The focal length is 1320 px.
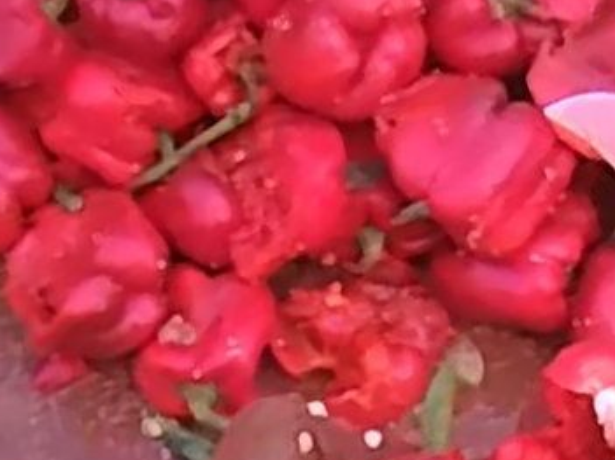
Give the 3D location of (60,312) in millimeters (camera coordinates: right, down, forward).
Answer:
(-146, 49, 793)

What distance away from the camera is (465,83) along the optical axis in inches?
30.54

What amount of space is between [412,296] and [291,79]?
16.8 cm

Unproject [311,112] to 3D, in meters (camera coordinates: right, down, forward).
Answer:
(0.002, -0.069, 0.792)

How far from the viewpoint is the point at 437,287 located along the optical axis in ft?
2.805

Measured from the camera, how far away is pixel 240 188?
0.834 meters

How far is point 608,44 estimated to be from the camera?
777 millimetres

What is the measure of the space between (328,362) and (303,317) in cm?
3.3

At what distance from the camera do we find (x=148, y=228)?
808 mm

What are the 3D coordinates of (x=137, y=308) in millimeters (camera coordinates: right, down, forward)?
(-102, 48, 803)

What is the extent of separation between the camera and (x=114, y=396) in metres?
0.853

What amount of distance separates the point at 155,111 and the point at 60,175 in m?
0.096

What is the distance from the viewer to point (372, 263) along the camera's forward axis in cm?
85.6

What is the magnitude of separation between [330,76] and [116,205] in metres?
0.166

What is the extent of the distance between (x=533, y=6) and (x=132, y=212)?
0.891 ft

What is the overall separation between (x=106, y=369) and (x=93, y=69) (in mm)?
194

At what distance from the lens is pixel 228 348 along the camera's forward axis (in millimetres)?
792

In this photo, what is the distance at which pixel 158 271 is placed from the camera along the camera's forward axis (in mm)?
799
